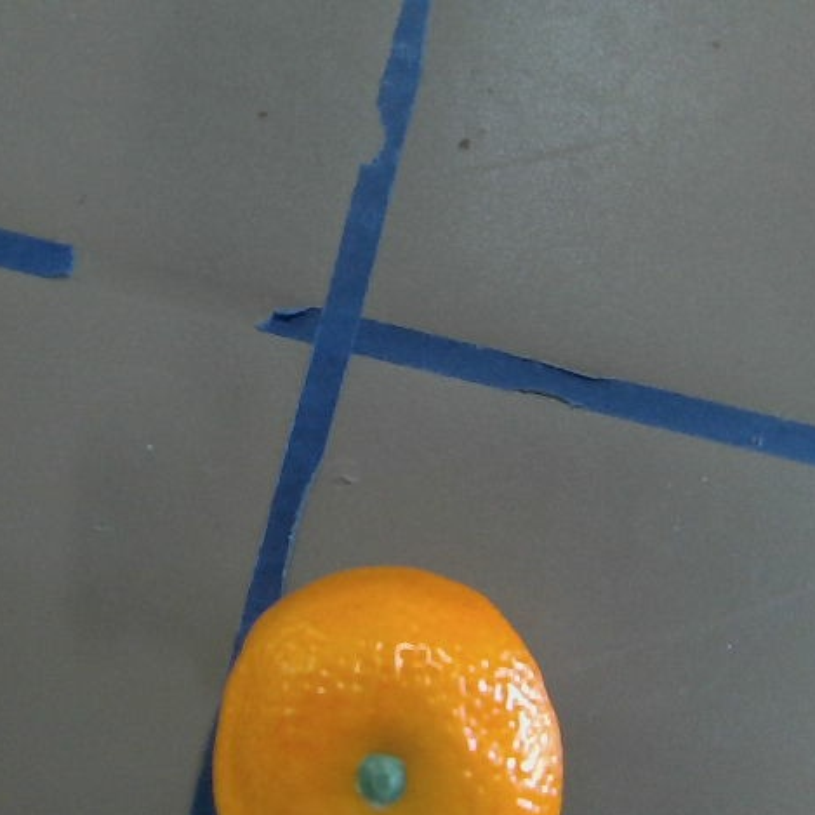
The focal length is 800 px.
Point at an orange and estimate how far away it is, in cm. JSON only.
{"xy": [388, 708], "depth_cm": 14.8}
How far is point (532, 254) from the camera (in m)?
0.214
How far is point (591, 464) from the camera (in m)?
0.209
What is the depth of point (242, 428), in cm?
21.0
